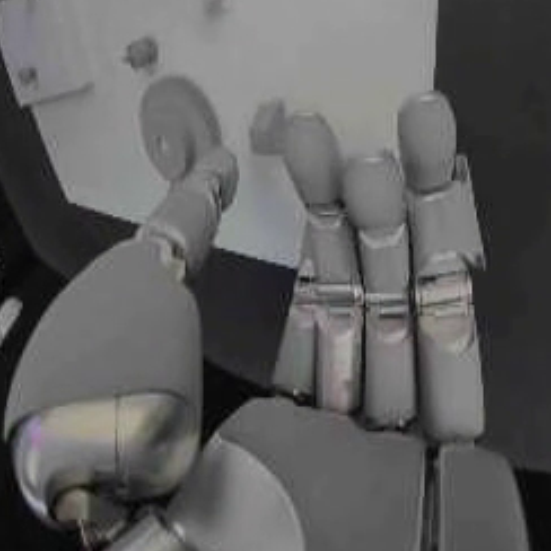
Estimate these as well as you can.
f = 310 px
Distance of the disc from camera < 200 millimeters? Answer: Yes.
